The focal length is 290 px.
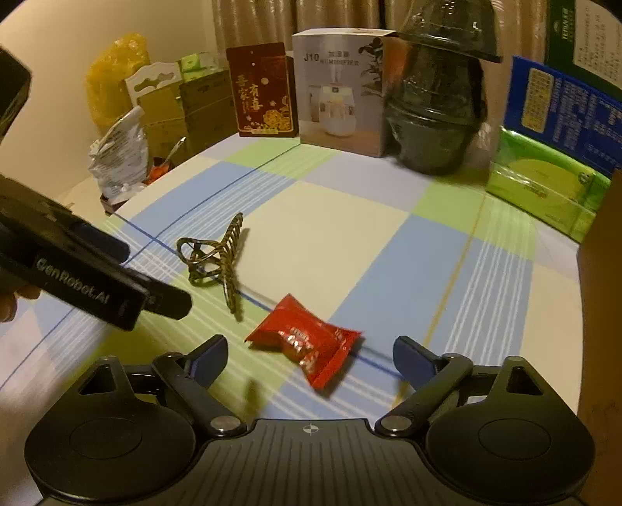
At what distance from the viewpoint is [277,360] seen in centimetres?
19.3

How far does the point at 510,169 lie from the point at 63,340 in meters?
0.524

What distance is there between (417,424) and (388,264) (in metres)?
0.199

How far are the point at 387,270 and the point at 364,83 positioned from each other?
0.843ft

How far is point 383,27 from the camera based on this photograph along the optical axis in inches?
37.22

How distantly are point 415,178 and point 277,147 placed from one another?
0.722 ft

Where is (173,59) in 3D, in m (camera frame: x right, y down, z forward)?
(-0.803, -1.241, 1.254)

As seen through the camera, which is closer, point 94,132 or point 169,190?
point 169,190

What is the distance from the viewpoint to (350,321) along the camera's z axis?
21.1 centimetres

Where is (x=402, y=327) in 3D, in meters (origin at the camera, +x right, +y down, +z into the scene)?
(0.068, 0.042, 0.204)

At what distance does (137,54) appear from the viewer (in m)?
0.936

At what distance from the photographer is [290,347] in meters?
0.179

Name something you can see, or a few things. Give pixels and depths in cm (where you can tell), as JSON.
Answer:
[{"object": "small red foil-wrapped candy", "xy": [306, 342], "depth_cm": 17.9}, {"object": "humidifier", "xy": [343, 97], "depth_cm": 35.1}, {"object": "blue printed box", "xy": [563, 113]}]

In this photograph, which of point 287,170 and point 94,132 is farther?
point 94,132

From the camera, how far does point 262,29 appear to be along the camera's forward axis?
1.186m

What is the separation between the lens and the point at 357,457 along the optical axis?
48 millimetres

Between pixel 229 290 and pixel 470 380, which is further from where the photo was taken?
pixel 229 290

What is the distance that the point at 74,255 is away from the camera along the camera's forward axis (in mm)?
88
